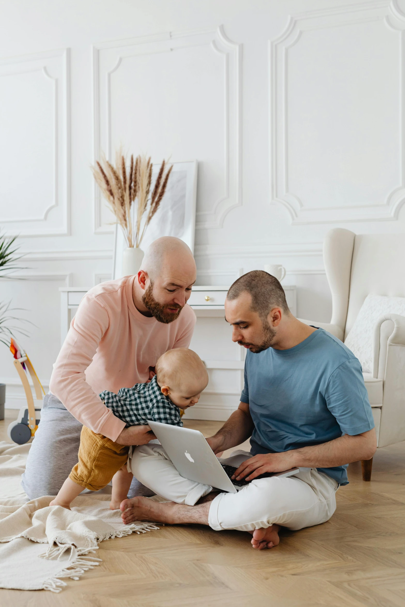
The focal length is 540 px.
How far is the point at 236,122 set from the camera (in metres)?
3.71

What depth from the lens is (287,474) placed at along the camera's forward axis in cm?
156

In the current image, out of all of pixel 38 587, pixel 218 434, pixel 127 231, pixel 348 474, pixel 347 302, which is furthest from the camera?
pixel 127 231

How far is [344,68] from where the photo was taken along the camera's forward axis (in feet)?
11.4

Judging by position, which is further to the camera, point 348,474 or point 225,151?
point 225,151

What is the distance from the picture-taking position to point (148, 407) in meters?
1.69

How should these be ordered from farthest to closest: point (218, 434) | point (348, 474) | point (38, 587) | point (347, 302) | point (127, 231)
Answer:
point (127, 231)
point (347, 302)
point (348, 474)
point (218, 434)
point (38, 587)

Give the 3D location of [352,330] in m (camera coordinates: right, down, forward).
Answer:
(0.78, 0.14, 2.83)

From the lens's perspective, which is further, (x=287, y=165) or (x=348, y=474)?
(x=287, y=165)

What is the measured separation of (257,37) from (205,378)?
2.86 meters

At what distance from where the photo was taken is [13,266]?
13.8 feet

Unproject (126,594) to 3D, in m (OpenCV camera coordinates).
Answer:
(-0.18, 0.69, 1.28)

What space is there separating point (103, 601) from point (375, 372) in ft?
5.11

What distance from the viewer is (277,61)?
360 centimetres

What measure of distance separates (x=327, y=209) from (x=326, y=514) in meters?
2.25

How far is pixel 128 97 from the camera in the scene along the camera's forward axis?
400cm

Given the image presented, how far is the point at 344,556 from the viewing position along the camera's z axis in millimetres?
1490

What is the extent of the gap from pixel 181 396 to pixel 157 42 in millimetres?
3120

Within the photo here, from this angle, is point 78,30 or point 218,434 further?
point 78,30

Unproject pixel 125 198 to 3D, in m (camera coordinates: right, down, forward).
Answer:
(-0.50, -0.69, 3.56)

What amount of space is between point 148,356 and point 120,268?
1953 mm

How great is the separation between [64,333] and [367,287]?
77.8 inches

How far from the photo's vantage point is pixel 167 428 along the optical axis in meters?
1.55
